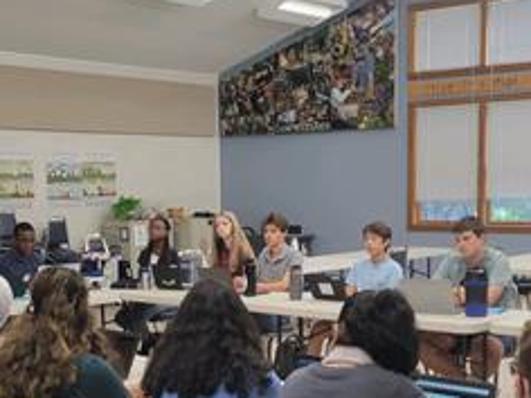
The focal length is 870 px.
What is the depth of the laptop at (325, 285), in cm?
575.4
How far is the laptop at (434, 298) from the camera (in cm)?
501.2
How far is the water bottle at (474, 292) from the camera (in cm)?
485.5
